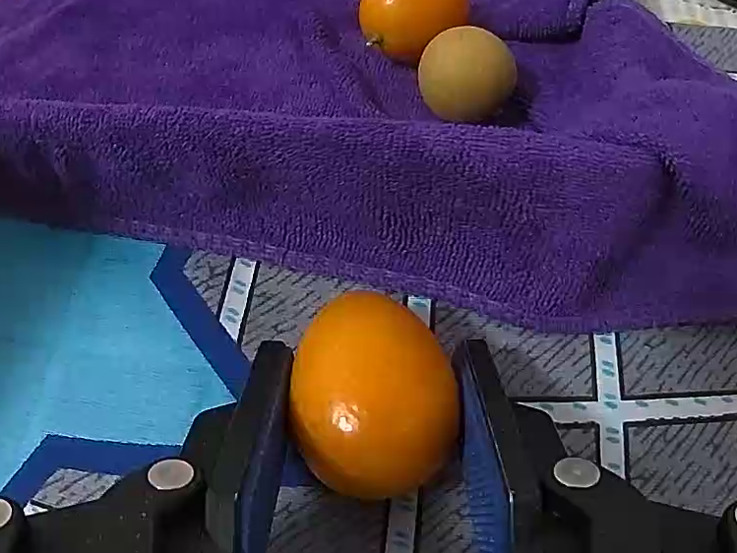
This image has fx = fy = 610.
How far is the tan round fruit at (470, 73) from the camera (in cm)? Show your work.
Physical size ≈ 2.6 cm
Edge pixels: (417, 73), (517, 73)
Apparent size = 517 - 417 = 100 px
Distance = focal length × physical size / apparent size = 610 × 2.6 / 100 = 15.9 cm
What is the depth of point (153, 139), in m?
0.125
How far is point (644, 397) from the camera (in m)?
0.116
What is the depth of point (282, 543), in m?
0.101
